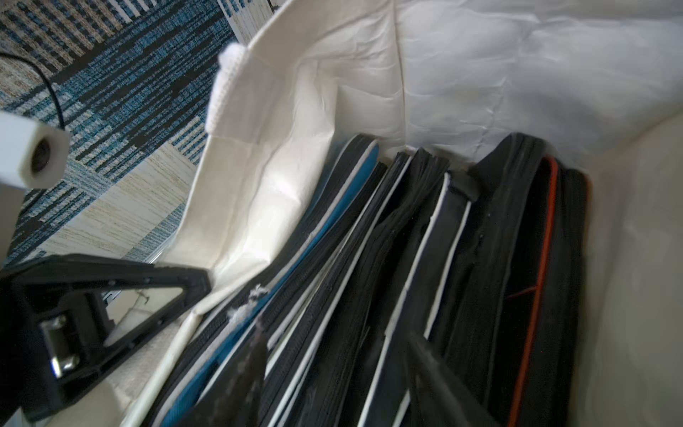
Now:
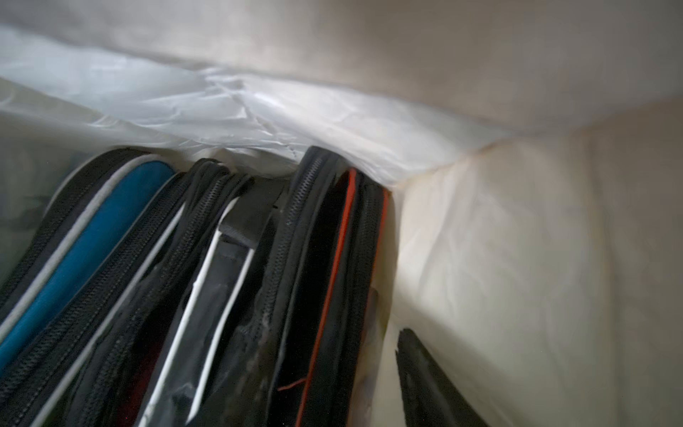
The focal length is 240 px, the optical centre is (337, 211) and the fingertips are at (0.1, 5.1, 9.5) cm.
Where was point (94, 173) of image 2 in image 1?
[355, 148]
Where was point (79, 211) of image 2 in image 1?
[349, 172]
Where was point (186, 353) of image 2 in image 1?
[429, 258]
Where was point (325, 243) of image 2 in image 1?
[535, 201]
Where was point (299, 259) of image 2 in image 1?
[521, 205]
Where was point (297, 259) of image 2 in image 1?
[520, 204]
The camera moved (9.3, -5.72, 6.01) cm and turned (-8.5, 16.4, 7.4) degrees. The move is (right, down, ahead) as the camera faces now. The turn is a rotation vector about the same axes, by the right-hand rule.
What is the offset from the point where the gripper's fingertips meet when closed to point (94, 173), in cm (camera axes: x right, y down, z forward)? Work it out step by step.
Match in image 1: (355, 148)
Lens distortion: small
Corrected for the turn = (355, 148) rotated by (8.5, -16.4, -7.4) degrees = (273, 108)
Parallax in x = 273 - 94 = 179 px
Pixels from centre = 273 - 337 = -64 px
Depth = (focal length * move right - pixels from centre * move ahead) / parallax = (240 * 9.3 - (-64) * 6.01) / 179 = (2232 - (-384.64)) / 179 = 2616.64 / 179 = 14.6 cm
Right of the camera = (x - centre x) * depth / focal length = (94 - 337) * 14.6 / 240 = -14.8 cm
Down from the camera = (y - centre y) * depth / focal length = (173 - 211) * 14.6 / 240 = -2.3 cm
From the fingertips = (right, down, depth) - fingertips = (-14.8, -2.3, 14.6) - (0.1, 5.1, 9.5) = (-14.9, -7.4, 5.1) cm
Would closing now pinch that exact spot? no
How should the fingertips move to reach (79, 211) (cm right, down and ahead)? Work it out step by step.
Match in image 1: (349, 172)
Lens distortion: small
Corrected for the turn = (349, 172) rotated by (8.5, -16.4, -7.4) degrees = (270, 136)
Parallax in x = 270 - 79 = 191 px
Pixels from centre = 270 - 337 = -67 px
Depth = (focal length * move right - pixels from centre * move ahead) / parallax = (240 * 9.3 - (-67) * 6.01) / 191 = (2232 - (-402.67)) / 191 = 2634.67 / 191 = 13.8 cm
Right of the camera = (x - centre x) * depth / focal length = (79 - 337) * 13.8 / 240 = -14.8 cm
Down from the camera = (y - centre y) * depth / focal length = (211 - 211) * 13.8 / 240 = 0.0 cm
From the fingertips = (right, down, depth) - fingertips = (-14.8, 0.0, 13.8) - (0.1, 5.1, 9.5) = (-14.9, -5.1, 4.3) cm
Would closing now pinch that exact spot? no
